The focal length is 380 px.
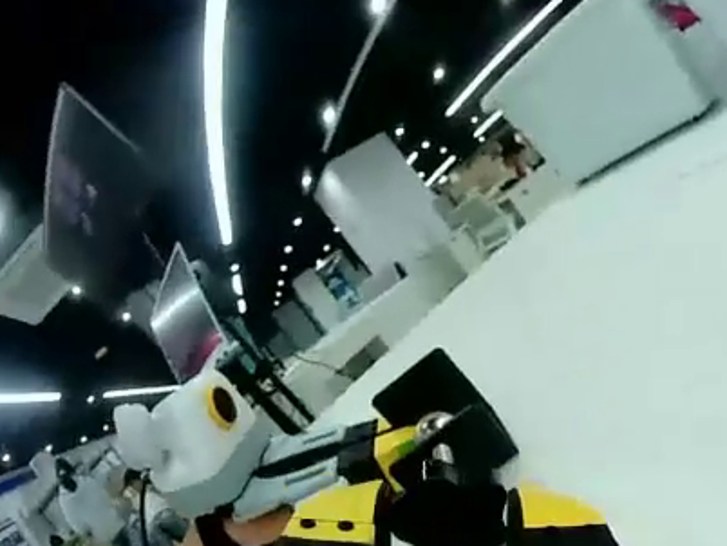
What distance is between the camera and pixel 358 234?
476.4 centimetres

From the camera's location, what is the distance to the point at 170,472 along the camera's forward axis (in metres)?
0.172

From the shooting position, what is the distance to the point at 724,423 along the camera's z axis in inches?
2.76

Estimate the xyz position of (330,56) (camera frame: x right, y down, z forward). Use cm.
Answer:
(-44.4, -215.1, 340.8)

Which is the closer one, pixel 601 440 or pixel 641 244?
pixel 601 440

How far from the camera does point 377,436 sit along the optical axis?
19.7cm

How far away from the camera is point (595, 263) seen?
277 millimetres

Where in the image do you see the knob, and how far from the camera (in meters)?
(445, 521), 0.098 meters

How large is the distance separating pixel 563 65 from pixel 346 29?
327.6 cm

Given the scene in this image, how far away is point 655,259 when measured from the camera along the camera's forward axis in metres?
0.198

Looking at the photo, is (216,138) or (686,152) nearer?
(686,152)

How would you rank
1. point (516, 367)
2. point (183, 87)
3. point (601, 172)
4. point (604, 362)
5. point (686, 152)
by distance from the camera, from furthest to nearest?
point (183, 87), point (601, 172), point (686, 152), point (516, 367), point (604, 362)

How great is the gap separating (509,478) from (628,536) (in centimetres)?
7.1

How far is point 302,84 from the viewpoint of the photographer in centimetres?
358.8

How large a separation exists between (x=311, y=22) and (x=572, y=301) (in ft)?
11.411

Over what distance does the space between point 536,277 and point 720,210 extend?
21.5 centimetres

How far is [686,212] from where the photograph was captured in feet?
0.696

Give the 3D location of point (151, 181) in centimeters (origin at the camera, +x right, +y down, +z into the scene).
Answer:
(-43.1, -18.3, 66.2)
